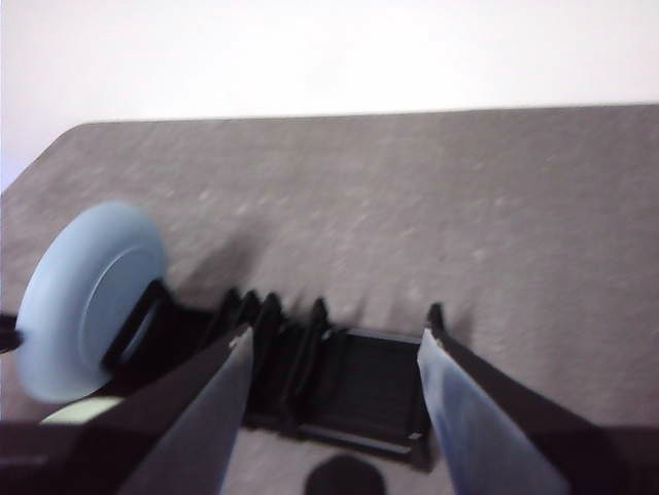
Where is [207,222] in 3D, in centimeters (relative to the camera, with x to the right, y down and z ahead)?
(-18.5, -3.4, 66.1)

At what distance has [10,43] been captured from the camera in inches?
33.72

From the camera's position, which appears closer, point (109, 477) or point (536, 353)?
point (109, 477)

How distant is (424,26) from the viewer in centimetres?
63.1

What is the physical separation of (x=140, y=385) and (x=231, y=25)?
0.53 m

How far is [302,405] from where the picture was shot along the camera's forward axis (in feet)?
1.40

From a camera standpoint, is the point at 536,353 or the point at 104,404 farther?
the point at 104,404

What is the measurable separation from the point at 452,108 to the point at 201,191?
0.40 m

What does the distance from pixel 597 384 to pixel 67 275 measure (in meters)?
0.45

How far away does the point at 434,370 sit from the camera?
0.386ft

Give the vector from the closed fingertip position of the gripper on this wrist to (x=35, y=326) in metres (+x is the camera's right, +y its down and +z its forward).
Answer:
(-0.237, 0.037, 0.232)

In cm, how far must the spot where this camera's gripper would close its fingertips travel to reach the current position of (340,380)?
33.5

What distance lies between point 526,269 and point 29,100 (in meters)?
1.01

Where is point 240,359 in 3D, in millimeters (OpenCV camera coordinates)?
(-24, 28, 114)

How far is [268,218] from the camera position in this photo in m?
0.64

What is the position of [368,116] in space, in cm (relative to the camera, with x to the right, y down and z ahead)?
(4.9, -20.9, 74.5)

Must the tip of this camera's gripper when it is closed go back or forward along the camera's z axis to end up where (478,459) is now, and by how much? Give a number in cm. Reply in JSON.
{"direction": "back", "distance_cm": 3.9}

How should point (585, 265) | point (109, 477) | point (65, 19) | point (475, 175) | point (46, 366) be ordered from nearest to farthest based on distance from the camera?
point (109, 477) → point (46, 366) → point (585, 265) → point (475, 175) → point (65, 19)

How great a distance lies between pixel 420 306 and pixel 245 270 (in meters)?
0.23

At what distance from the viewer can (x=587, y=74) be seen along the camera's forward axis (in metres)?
0.62

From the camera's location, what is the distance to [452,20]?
2.018 feet

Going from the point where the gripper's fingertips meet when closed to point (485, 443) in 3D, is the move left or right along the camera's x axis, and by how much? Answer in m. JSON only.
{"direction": "right", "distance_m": 0.029}

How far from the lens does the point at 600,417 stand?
38.4cm

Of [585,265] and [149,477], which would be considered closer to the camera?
[149,477]

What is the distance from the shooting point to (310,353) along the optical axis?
0.45 meters

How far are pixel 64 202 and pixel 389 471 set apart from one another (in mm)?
681

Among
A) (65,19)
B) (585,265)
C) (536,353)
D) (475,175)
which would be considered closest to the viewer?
(536,353)
